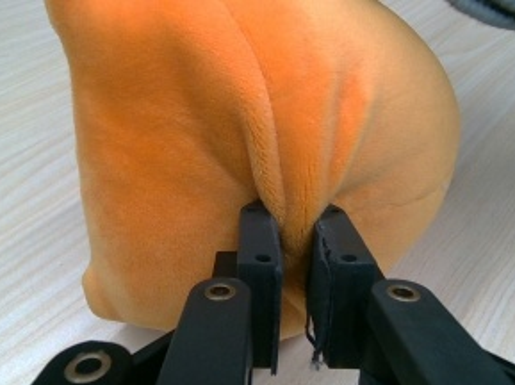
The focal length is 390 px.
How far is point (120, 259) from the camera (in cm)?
11.0
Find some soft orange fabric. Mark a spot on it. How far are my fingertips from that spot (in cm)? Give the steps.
Where the fingertips would meet: at (291, 236), depth: about 11.2 cm
Soft orange fabric: at (277, 102), depth: about 8.8 cm
Ahead = object depth - fingertip depth = 8.8 - 11.2 = -2.4 cm
Right of the fingertips: about -0.6 cm
Down from the fingertips: about -3.2 cm
Distance = sqrt(ahead^2 + right^2 + down^2) = sqrt((-2.4)^2 + (-0.6)^2 + (-3.2)^2) = 4.0 cm
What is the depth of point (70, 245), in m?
0.179
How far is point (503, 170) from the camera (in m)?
0.221
